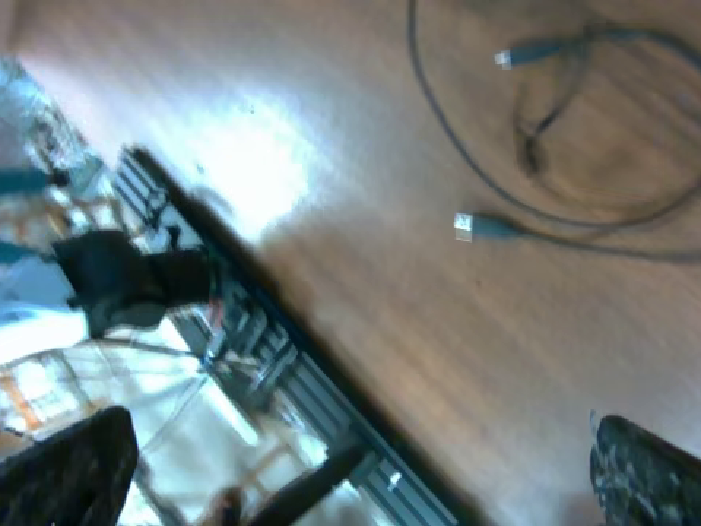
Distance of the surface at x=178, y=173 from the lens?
55.6 cm.
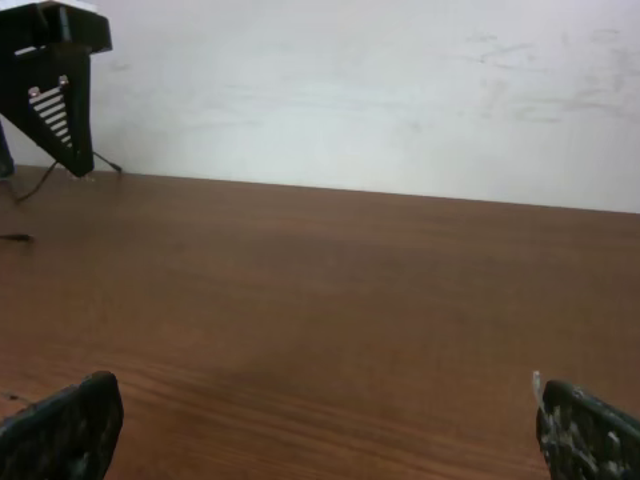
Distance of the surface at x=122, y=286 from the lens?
45.0 cm.
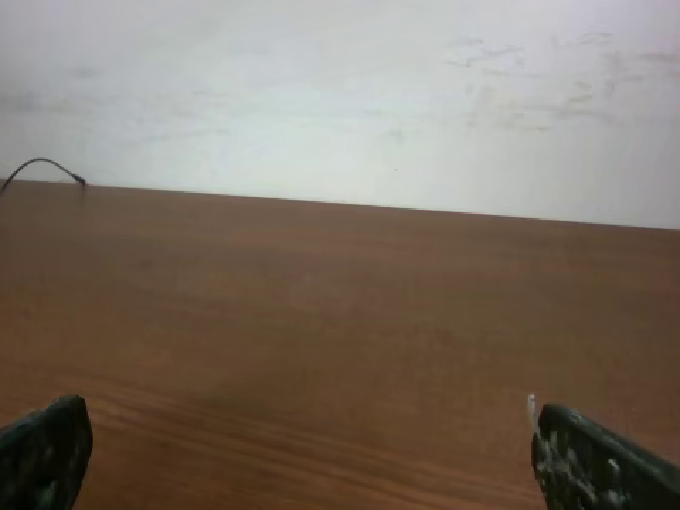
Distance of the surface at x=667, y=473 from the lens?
6.6 cm.
